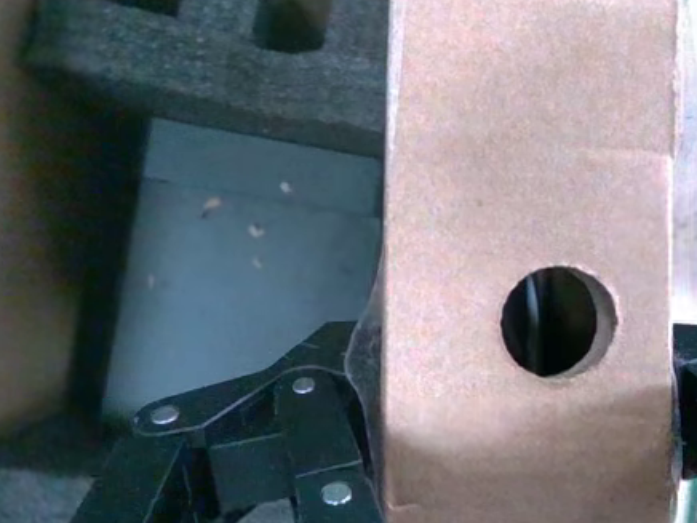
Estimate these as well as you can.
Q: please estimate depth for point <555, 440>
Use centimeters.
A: Point <555, 440> sits about 11.5 centimeters away.
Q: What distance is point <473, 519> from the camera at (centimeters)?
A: About 11.6 centimeters from the camera.
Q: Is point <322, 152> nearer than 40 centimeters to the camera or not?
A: No
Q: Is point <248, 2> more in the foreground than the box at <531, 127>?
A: No
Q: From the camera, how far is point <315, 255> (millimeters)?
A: The camera is 517 millimeters from point <315, 255>.
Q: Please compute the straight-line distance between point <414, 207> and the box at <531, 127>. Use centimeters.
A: About 2.4 centimeters, straight-line.
